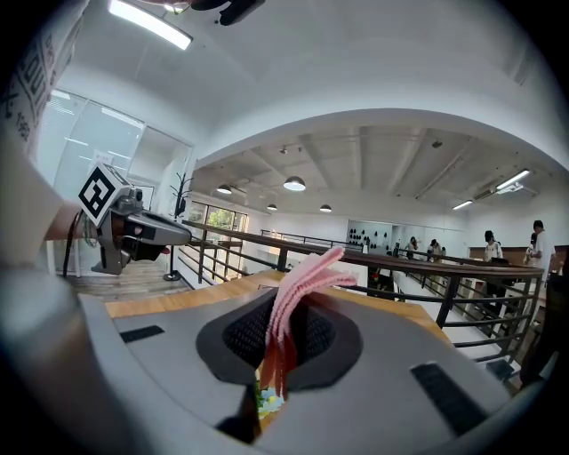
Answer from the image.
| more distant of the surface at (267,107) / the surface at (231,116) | the surface at (231,116) |
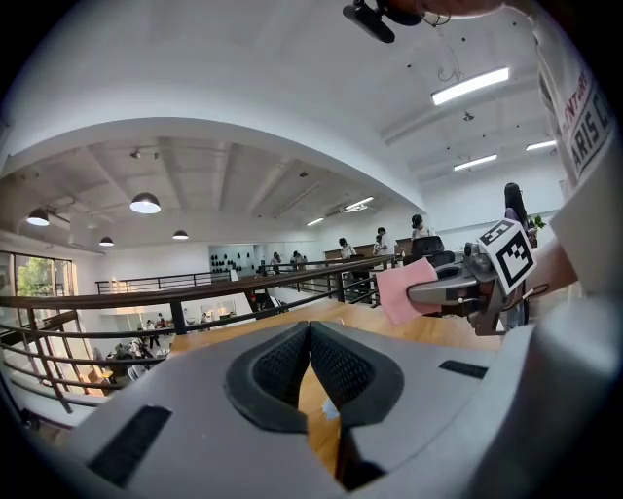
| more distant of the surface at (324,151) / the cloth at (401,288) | the surface at (324,151) |
